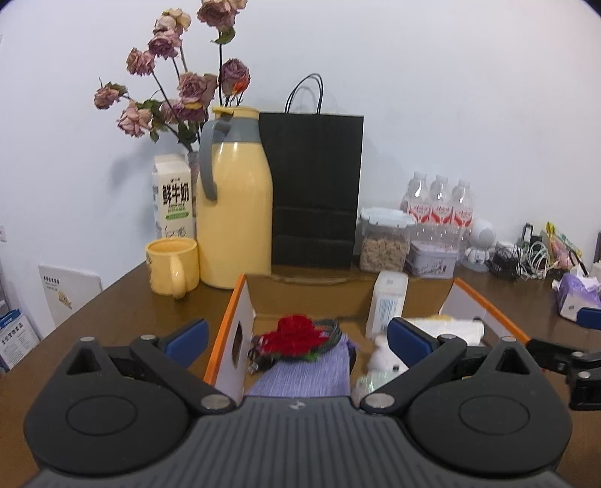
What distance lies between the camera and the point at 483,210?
65.0 cm

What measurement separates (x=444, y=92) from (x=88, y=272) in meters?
1.245

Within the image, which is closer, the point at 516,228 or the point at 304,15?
the point at 304,15

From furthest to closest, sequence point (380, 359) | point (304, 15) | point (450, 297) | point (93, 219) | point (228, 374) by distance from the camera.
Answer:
point (93, 219) → point (304, 15) → point (450, 297) → point (380, 359) → point (228, 374)

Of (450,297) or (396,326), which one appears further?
(450,297)

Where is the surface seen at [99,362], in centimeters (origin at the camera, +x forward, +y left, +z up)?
(6.7, 6.2, -3.5)

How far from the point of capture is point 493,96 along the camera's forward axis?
0.543 m

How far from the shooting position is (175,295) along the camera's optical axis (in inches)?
15.80

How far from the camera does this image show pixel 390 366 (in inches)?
9.94

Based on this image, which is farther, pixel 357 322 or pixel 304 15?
pixel 304 15

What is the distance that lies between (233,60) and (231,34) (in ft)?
0.261

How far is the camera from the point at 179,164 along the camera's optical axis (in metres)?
0.526

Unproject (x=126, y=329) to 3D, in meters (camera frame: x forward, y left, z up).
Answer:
(0.332, 0.242, -0.111)

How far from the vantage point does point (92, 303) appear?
37.7 centimetres

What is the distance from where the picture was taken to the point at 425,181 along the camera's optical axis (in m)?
0.621

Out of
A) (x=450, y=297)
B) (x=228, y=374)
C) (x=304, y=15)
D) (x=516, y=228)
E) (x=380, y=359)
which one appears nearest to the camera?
(x=228, y=374)

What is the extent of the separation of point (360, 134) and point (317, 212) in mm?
183

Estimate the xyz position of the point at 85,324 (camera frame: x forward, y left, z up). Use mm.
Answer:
(319, 319, -110)

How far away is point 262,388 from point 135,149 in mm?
734

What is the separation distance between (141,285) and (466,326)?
1.687 ft

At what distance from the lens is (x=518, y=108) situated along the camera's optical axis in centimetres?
54.1

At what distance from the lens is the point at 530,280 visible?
574 millimetres

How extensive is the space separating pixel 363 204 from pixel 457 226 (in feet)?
0.812
